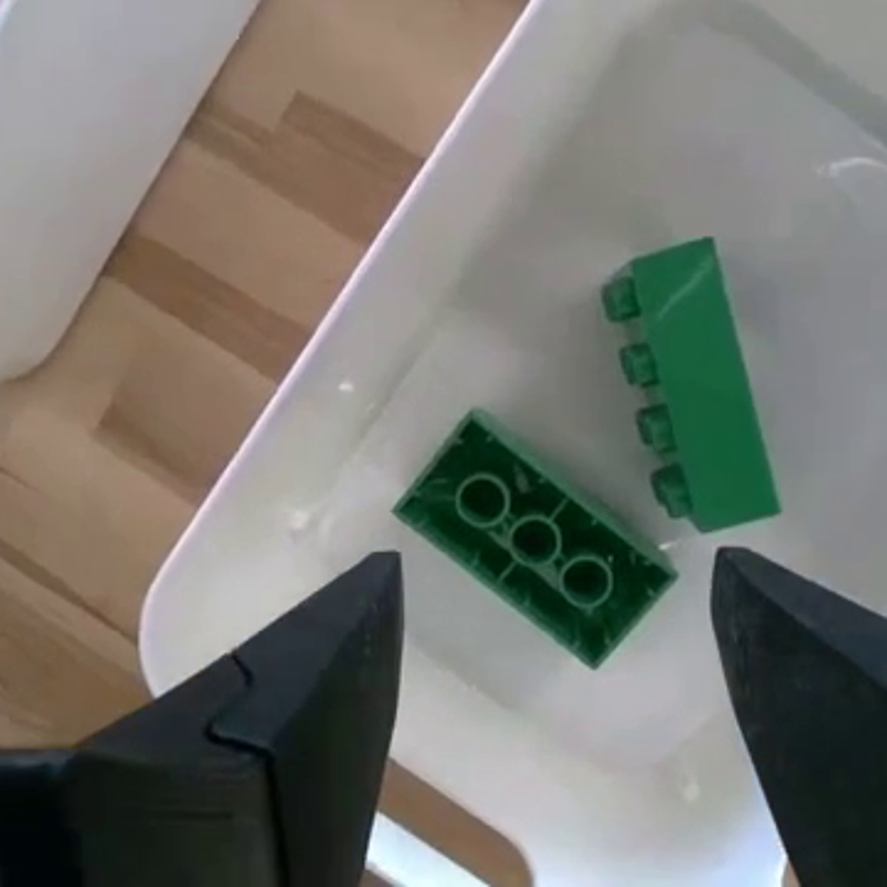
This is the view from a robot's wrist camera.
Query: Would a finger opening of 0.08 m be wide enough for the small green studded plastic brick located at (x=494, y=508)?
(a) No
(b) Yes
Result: b
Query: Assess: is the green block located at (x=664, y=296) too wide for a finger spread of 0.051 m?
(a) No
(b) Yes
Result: a
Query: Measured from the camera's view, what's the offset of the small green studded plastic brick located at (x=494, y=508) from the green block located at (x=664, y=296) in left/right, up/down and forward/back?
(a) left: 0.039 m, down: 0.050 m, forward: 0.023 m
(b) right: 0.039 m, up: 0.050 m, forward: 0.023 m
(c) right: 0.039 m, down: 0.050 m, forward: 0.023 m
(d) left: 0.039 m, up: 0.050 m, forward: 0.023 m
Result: a
